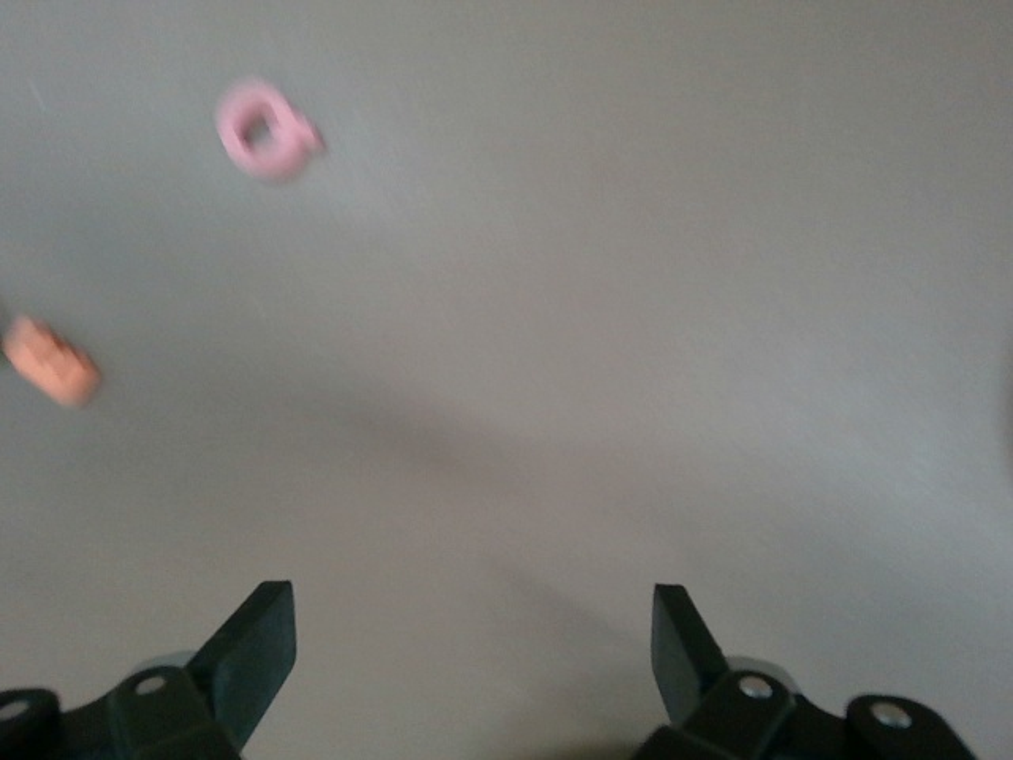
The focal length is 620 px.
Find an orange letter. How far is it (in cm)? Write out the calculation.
Location: (51, 361)
Edges: (32, 385), (63, 337)
Size in pixels = √((63 − 32)² + (385 − 337)²) = 57 px
Actual size ≈ 2.4 cm
Depth = focal length × actual size / size in pixels = 620 × 2.4 / 57 = 26.1 cm
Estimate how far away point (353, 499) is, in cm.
26.9
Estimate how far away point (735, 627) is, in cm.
26.3
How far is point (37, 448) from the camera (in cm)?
27.7
